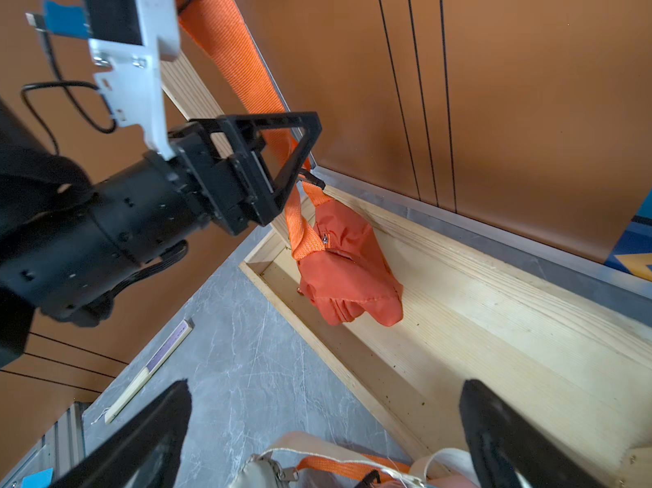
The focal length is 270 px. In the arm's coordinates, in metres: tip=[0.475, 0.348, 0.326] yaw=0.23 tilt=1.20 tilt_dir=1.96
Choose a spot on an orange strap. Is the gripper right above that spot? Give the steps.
Orange strap: pixel (354, 471)
Where the gripper would land: (421, 459)
Error right in the picture ≈ -0.085 m
Error up in the picture ≈ -0.007 m
Picture right, in the arm's axes = (cos(yaw), sin(yaw)) = (cos(0.23), sin(0.23)) = (0.974, 0.228)
Picture up, in the arm's axes = (-sin(yaw), cos(yaw)) = (-0.228, 0.974)
Move = error right × picture right + error up × picture up = -0.085 × (0.974, 0.228) + (-0.007) × (-0.228, 0.974) = (-0.081, -0.026) m
New position = tip + move = (0.475, 0.348) + (-0.081, -0.026) = (0.394, 0.322) m
Length of the move = √((-0.081)² + (-0.026)²) = 0.085 m
Lined up (within 0.02 m)? 0.085 ≥ 0.02, so no
